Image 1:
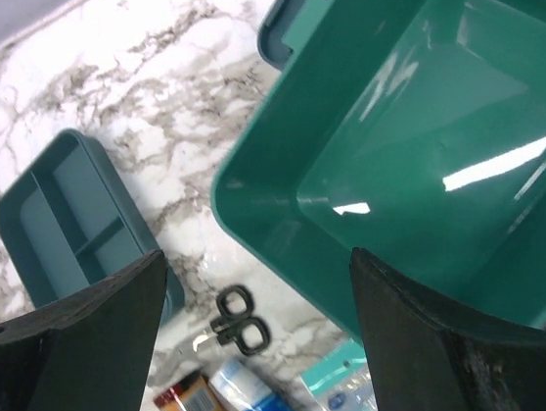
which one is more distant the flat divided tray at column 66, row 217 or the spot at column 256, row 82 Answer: The flat divided tray at column 66, row 217 is further away.
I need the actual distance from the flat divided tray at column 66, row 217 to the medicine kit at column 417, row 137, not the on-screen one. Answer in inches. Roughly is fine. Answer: Looks like 14 inches.
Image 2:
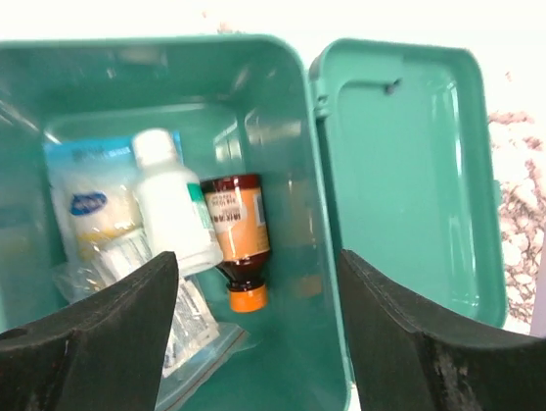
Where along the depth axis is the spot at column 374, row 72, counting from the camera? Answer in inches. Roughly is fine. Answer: Depth: 10 inches.
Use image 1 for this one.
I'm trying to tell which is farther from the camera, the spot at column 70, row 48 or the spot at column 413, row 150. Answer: Farther: the spot at column 70, row 48
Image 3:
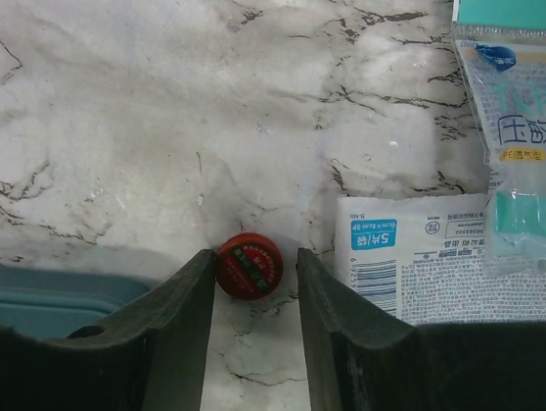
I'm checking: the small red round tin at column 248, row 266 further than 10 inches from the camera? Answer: No
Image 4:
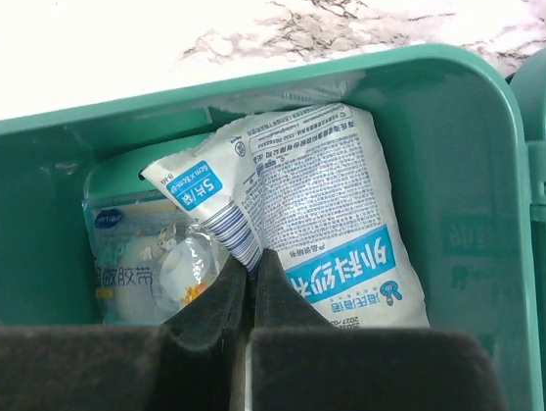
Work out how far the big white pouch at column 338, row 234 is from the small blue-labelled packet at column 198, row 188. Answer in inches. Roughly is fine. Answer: That's roughly 2 inches.
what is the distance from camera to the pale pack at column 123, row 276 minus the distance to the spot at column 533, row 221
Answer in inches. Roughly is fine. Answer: It's 3 inches deeper.
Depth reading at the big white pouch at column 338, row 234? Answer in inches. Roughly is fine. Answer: 6 inches from the camera.
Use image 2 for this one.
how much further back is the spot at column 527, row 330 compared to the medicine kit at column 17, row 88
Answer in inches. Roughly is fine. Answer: Approximately 9 inches.
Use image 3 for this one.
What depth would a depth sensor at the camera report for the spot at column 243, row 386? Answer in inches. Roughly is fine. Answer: Its depth is about 7 inches.
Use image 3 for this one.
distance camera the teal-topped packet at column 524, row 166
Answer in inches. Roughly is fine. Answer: That's 4 inches.
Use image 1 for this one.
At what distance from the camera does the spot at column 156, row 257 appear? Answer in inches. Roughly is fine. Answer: Estimated at 5 inches.
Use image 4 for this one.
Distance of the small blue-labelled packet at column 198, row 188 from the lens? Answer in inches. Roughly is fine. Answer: Roughly 5 inches.
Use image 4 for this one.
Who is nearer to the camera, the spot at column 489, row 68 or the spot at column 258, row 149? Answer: the spot at column 489, row 68
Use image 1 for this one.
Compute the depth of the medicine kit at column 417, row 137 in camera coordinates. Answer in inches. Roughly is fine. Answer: 11 inches from the camera.
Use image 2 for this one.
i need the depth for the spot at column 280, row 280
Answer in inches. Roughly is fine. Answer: Estimated at 11 inches.
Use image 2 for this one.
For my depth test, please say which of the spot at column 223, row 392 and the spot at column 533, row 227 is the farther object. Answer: It's the spot at column 533, row 227.
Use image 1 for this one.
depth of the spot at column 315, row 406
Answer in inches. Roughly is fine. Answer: About 12 inches from the camera.
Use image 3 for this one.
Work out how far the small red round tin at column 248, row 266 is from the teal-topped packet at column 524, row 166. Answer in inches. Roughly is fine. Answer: Approximately 4 inches.
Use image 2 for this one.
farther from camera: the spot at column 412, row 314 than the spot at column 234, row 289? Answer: No
